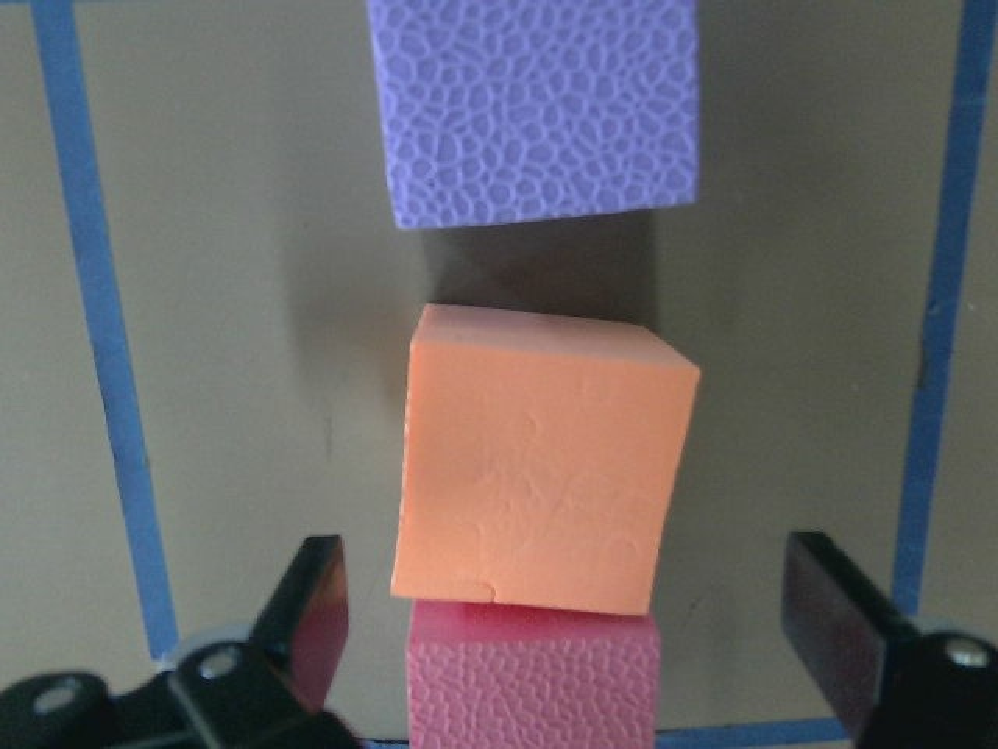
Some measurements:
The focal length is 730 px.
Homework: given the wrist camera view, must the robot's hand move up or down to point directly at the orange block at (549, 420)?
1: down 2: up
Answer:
2
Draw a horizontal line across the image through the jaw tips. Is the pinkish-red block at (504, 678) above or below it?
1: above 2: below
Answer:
2
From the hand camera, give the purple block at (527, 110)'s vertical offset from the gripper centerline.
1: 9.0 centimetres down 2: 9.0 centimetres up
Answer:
2
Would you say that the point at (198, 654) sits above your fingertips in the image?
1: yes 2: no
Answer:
2
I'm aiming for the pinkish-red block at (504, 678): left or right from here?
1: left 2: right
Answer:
1
